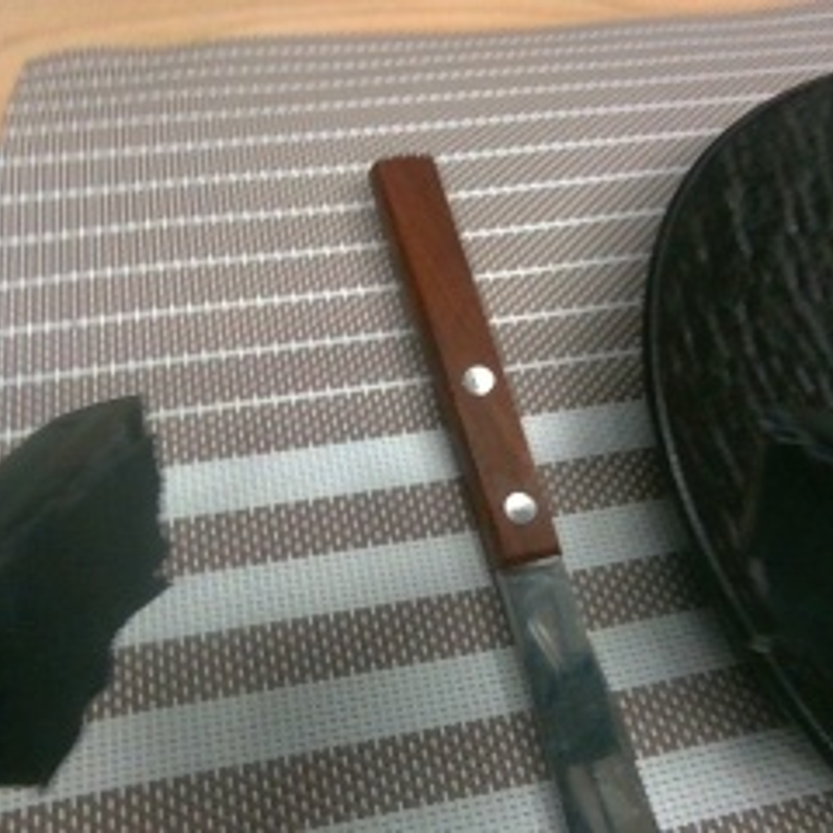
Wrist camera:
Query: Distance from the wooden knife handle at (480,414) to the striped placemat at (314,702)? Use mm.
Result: My estimate is 61 mm.
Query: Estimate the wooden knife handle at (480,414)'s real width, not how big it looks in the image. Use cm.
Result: roughly 1.2 cm
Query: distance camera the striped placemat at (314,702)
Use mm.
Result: The depth is 131 mm.
